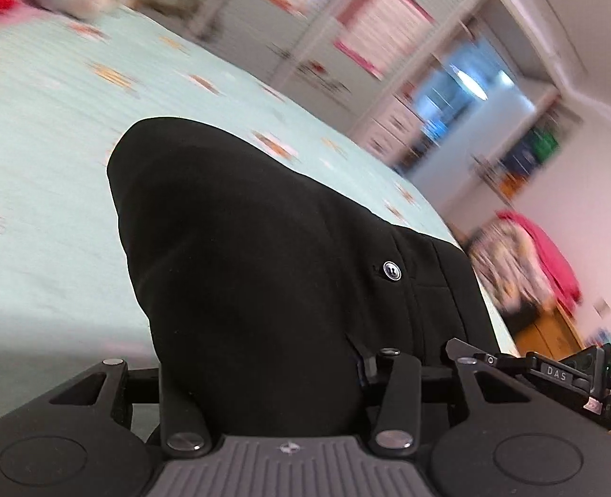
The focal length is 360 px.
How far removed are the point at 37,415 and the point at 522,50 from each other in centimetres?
336.6

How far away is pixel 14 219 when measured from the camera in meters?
0.28

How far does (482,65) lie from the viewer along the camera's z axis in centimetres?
259.8

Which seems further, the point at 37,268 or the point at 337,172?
the point at 337,172

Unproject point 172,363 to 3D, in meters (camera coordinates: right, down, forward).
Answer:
(-0.034, 0.029, 0.082)

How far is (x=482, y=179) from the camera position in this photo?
110.86 inches

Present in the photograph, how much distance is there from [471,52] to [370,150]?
1.39m

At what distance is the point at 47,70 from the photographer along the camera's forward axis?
46.6 centimetres

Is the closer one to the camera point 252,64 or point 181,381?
point 181,381

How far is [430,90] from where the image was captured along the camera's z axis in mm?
2604

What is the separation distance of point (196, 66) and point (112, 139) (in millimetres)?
662

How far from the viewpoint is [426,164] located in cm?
340.0

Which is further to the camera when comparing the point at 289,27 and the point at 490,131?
the point at 490,131

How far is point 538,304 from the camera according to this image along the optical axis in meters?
1.48

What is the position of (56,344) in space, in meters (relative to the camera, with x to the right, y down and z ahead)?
(-0.212, 0.081, 0.238)

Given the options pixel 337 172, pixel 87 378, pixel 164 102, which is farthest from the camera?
pixel 337 172

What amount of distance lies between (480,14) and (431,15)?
60.5 cm

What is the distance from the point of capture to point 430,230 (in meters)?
1.36

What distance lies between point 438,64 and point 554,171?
48.83 inches

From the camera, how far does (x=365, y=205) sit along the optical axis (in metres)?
1.04

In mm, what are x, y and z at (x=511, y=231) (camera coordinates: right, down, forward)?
(1180, -99, 1777)

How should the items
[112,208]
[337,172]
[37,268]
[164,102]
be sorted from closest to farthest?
1. [37,268]
2. [112,208]
3. [164,102]
4. [337,172]

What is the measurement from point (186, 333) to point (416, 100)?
9.191ft
